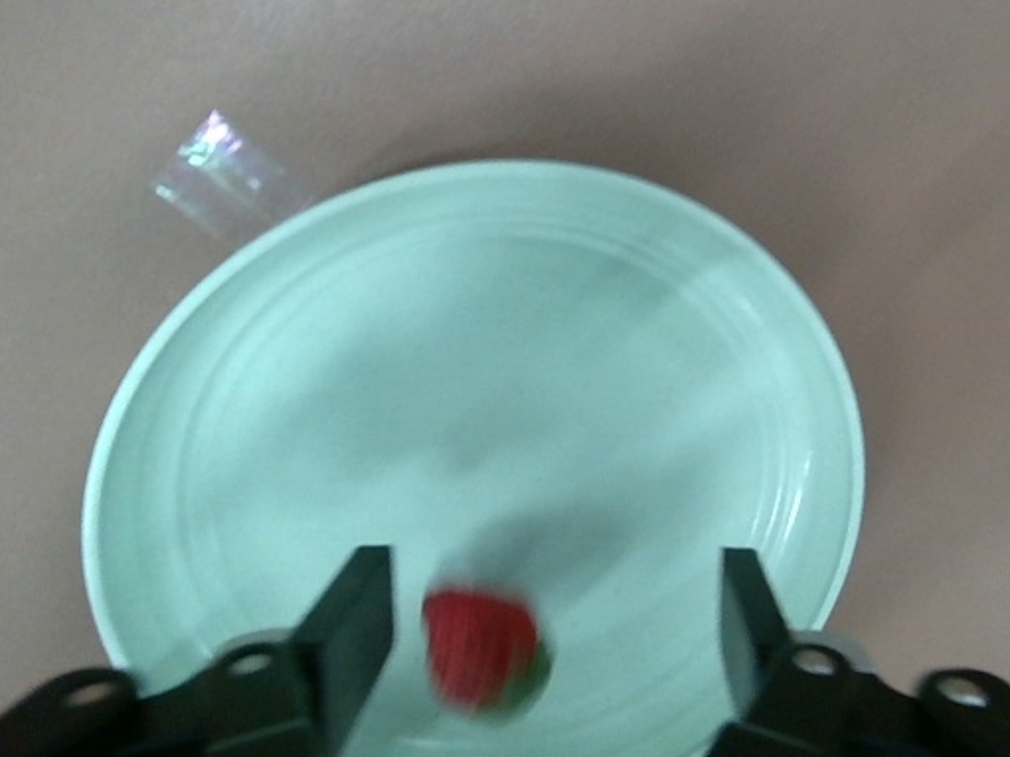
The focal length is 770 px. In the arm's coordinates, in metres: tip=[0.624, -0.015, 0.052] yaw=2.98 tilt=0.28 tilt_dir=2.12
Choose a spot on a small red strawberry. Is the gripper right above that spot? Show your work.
Small red strawberry: at (483, 647)
Going straight down, the gripper lands at: (531, 458)
Error right in the image ≈ -0.017 m
Error up in the image ≈ -0.031 m
Image right, in the arm's axes = (cos(yaw), sin(yaw)) = (cos(2.98), sin(2.98)) = (-0.987, 0.161)
Image up, in the arm's axes = (-sin(yaw), cos(yaw)) = (-0.161, -0.987)
Move = error right × image right + error up × image up = -0.017 × (-0.987, 0.161) + (-0.031) × (-0.161, -0.987) = (0.022, 0.028) m
Goal = tip + move = (0.624, -0.015) + (0.022, 0.028) = (0.646, 0.013) m
Distance to move = √(0.022² + 0.028²) = 0.036 m
Lined up (within 0.02 m)? 0.036 ≥ 0.02, so no
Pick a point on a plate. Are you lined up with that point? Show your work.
Plate: at (459, 402)
Going straight down, the gripper lands at: (531, 458)
Error right in the image ≈ -0.018 m
Error up in the image ≈ 0.019 m
Image right, in the arm's axes = (cos(yaw), sin(yaw)) = (cos(2.98), sin(2.98)) = (-0.987, 0.161)
Image up, in the arm's axes = (-sin(yaw), cos(yaw)) = (-0.161, -0.987)
Move = error right × image right + error up × image up = -0.018 × (-0.987, 0.161) + 0.019 × (-0.161, -0.987) = (0.015, -0.022) m
Goal = tip + move = (0.624, -0.015) + (0.015, -0.022) = (0.639, -0.037) m
Distance to move = √(0.015² + (-0.022)²) = 0.027 m
Lined up (within 0.02 m)? 0.027 ≥ 0.02, so no
